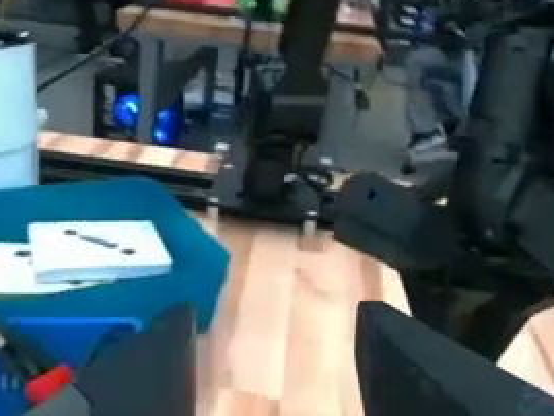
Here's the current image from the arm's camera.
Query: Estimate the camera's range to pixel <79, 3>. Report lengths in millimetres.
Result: Around 4311 millimetres.
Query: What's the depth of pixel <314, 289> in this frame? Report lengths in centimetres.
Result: That's 63.9 centimetres.
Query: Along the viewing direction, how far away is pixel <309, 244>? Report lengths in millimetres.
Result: 726 millimetres from the camera.
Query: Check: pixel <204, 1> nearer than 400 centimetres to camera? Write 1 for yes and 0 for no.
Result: 1
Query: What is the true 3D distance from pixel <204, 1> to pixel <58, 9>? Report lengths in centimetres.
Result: That's roughly 274.1 centimetres.
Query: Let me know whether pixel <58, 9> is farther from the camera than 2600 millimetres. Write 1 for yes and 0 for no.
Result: 1
